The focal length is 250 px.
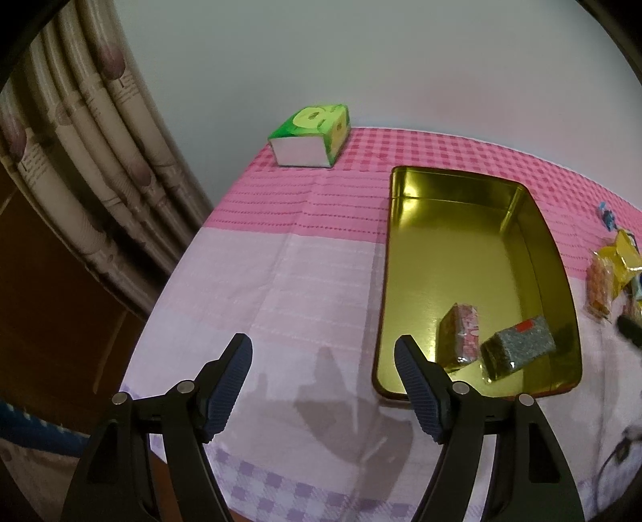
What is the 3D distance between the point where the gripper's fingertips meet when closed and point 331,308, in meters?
0.09

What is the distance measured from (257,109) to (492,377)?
60.9cm

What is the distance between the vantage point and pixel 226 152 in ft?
1.90

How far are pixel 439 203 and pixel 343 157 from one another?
0.580 ft

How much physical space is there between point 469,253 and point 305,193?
0.22m

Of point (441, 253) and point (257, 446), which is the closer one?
point (257, 446)

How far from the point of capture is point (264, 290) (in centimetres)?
24.8

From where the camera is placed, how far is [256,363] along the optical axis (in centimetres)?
20.4

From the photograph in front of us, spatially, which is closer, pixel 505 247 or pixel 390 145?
pixel 505 247

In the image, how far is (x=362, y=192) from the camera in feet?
1.02

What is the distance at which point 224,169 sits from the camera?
25.03 inches

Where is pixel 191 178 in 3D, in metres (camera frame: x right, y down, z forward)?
(-0.422, -0.299, 0.687)

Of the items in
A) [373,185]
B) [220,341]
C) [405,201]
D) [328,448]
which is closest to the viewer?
[328,448]

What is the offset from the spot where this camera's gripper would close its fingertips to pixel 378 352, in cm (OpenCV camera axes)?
(3.6, 1.7, 1.6)

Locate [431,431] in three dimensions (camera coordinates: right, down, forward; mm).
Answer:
(37, 53, 63)

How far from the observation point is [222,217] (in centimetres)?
33.1

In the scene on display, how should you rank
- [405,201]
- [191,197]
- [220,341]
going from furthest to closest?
1. [191,197]
2. [405,201]
3. [220,341]

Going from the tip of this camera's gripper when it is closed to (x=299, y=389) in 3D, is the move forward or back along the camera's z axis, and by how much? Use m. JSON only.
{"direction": "forward", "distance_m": 0.055}

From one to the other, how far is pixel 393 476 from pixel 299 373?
11.8 centimetres

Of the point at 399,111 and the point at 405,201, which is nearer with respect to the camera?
the point at 405,201

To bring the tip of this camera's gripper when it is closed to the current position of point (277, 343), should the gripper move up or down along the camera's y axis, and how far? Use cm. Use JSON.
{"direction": "down", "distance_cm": 3.1}

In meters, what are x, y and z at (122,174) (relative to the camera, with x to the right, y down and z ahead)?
(-0.537, -0.261, 0.468)

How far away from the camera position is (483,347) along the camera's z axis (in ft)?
0.57

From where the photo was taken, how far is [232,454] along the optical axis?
0.16 metres

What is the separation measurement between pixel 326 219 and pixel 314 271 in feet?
0.25

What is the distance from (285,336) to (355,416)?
94 mm

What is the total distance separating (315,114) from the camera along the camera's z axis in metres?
0.35
